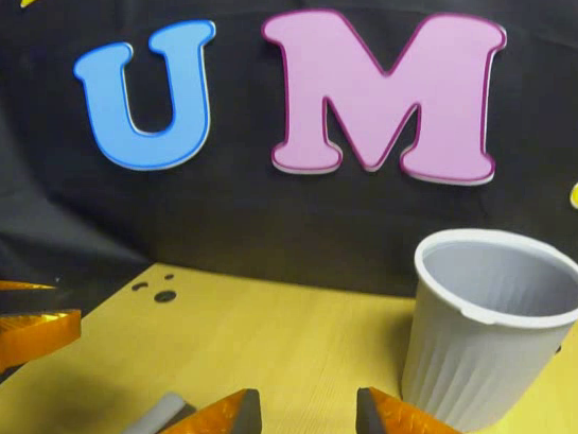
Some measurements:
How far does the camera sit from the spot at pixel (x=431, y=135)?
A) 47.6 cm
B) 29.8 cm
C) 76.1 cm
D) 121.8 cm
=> A
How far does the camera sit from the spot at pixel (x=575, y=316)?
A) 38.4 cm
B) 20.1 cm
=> B
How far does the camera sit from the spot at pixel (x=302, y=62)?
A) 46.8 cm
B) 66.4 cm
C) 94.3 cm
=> A
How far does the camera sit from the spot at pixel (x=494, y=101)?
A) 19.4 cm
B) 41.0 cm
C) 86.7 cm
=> B
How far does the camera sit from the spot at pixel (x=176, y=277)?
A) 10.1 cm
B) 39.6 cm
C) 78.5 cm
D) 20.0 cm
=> C
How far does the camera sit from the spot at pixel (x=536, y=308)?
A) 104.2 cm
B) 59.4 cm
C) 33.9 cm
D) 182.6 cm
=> C
